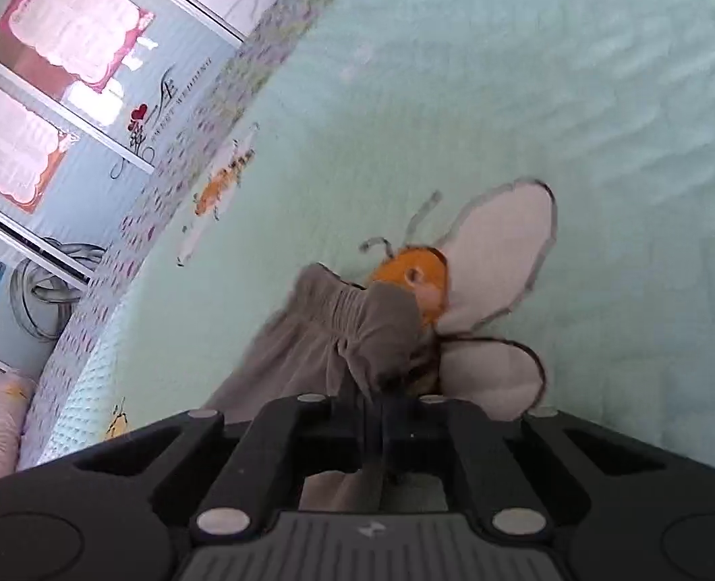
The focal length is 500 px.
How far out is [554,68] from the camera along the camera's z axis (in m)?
0.21

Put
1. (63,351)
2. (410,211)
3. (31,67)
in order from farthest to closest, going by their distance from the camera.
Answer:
(31,67), (63,351), (410,211)

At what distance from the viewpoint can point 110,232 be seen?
2.24 meters

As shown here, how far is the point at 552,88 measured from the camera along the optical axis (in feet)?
0.67

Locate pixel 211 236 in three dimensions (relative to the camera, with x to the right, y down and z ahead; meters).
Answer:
(-0.155, -0.056, 0.513)

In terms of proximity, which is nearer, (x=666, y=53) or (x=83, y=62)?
(x=666, y=53)

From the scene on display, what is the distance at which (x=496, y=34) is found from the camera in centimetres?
26.3

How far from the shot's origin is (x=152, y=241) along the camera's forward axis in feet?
2.79

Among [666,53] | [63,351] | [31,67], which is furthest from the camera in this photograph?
[31,67]

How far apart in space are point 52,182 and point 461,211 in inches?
94.48

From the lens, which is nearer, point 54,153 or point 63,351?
point 63,351

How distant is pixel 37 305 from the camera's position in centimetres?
222.4

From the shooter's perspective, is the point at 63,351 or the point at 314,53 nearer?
the point at 314,53

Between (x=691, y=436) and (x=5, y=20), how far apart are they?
257.3cm

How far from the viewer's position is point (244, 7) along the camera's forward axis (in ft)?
6.41

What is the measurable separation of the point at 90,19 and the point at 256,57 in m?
1.41

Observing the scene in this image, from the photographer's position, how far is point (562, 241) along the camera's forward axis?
16.4cm

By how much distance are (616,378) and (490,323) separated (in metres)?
0.06

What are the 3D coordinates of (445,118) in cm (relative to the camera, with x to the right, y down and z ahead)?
(4.9, -9.5, 26.3)

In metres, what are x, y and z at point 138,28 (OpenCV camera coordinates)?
(-0.991, -1.146, 1.847)

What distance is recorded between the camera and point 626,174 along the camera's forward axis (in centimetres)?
15.3

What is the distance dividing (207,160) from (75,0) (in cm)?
170.4

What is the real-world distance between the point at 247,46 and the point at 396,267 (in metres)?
1.33
